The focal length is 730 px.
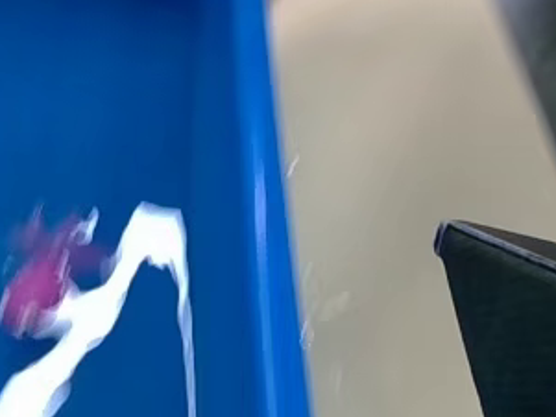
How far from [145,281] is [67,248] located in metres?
0.026

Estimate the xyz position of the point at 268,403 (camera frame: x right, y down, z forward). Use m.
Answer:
(-0.002, 0.041, 0.153)

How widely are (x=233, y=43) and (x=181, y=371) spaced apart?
9.8cm

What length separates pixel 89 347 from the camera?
0.670ft

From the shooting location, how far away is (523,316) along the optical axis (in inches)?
3.31

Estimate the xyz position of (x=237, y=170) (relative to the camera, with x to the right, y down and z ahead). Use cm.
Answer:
(-1.1, -1.0, 19.3)

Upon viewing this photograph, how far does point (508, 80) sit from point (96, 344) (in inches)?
9.81

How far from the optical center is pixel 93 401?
0.643 ft

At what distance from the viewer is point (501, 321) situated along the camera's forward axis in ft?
0.292

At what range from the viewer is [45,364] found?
198 millimetres

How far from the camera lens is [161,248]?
0.757 feet

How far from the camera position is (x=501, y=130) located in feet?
1.123

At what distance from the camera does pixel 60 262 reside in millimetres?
217

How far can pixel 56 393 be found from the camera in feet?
0.637

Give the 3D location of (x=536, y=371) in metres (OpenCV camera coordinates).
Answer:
(0.027, 0.017, 0.081)
